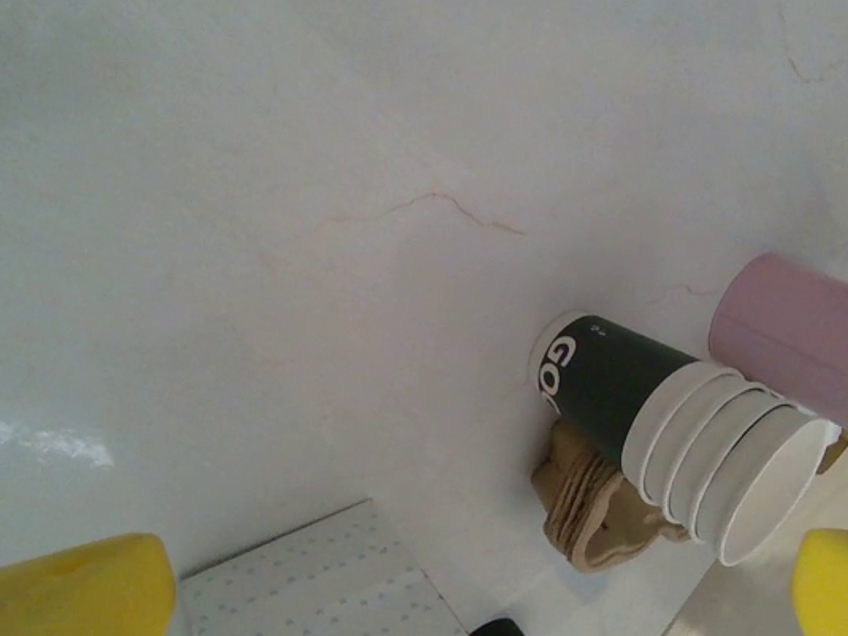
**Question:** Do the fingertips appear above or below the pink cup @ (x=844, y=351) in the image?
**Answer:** Below.

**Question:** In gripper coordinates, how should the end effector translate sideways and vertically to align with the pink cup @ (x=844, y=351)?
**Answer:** Right: 26.6cm, down: 13.5cm.

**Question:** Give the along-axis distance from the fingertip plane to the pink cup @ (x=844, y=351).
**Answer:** 32.9cm.

